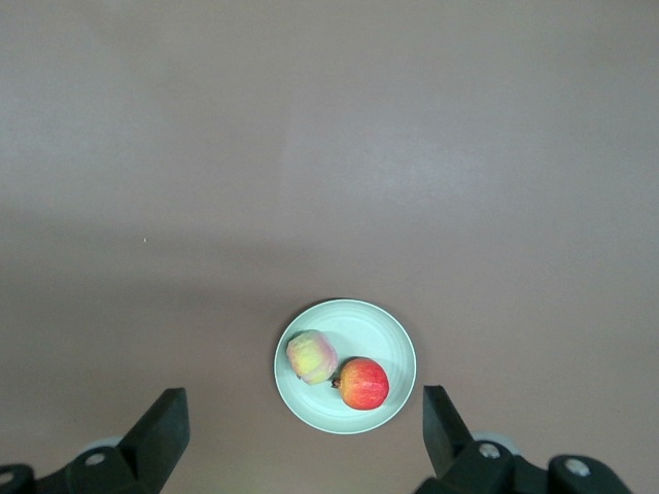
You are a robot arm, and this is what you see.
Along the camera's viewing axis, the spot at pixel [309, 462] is 67.3 centimetres out.
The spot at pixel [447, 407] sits 12.9 centimetres from the camera.
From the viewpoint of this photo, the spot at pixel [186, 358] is 65.3 centimetres away.
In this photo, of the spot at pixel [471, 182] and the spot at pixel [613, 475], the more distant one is the spot at pixel [471, 182].
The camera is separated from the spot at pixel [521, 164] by 59.7 centimetres.
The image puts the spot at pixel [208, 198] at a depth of 61.6 centimetres.
